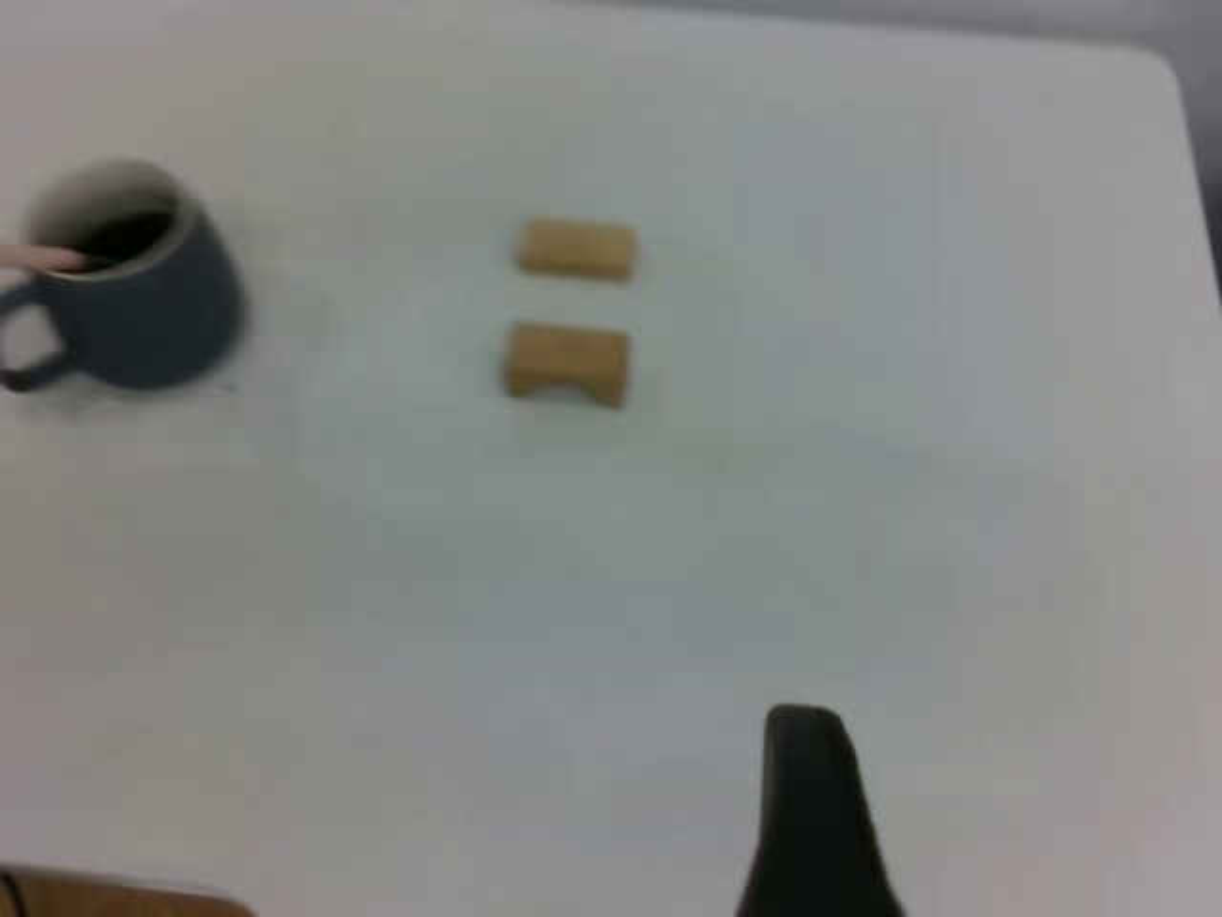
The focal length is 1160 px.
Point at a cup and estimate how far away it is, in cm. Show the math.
Pixel: (136, 297)
Edges: (119, 161), (122, 388)
Span in the image = √((122 − 119)² + (388 − 161)²) = 227 px
Physical span ≈ 11.2 cm
Depth = focal length × physical span / span in the image = 1160 × 11.2 / 227 = 57.2 cm
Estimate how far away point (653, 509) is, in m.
0.56
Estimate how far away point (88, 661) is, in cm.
51.0
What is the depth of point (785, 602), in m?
0.53
